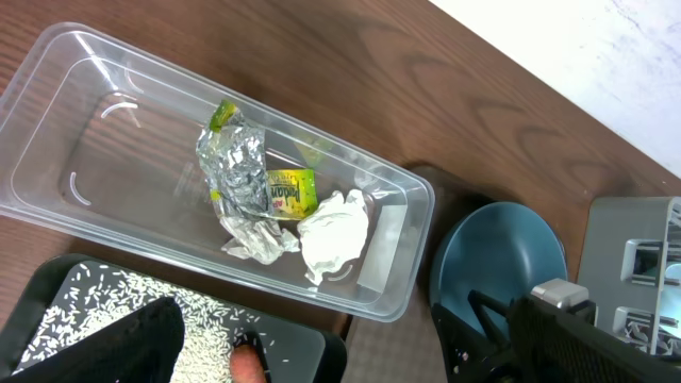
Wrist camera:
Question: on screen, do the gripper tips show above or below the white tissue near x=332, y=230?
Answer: Below.

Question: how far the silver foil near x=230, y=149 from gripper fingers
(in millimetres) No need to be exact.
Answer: ~210 millimeters.

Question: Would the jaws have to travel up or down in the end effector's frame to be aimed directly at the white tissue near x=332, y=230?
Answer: Down.

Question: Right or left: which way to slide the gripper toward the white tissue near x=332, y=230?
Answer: Left.

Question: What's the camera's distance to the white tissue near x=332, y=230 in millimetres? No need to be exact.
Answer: ~352 millimeters.

